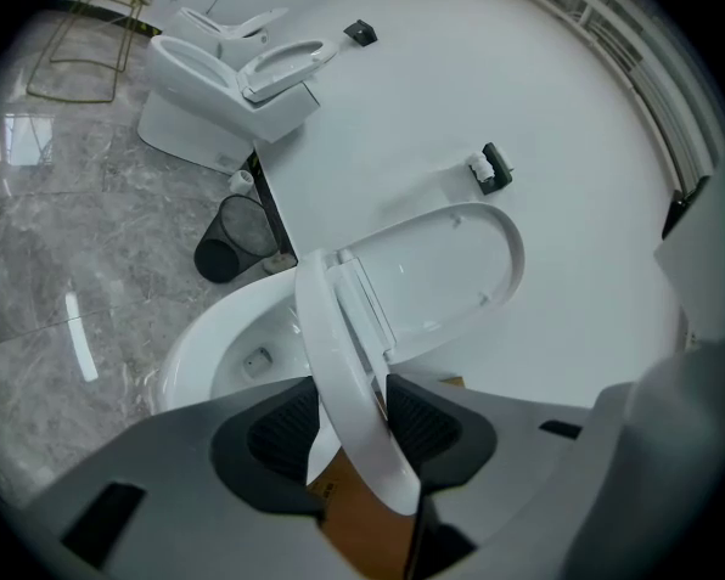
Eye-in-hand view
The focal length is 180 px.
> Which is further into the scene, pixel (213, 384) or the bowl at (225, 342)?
the bowl at (225, 342)
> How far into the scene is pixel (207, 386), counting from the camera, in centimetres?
approximately 16.0cm
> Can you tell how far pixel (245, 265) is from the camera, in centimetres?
approximately 54.2cm
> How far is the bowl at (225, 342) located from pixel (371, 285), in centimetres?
approximately 41.9cm
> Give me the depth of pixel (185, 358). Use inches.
approximately 5.9in
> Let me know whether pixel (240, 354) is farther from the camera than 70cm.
no
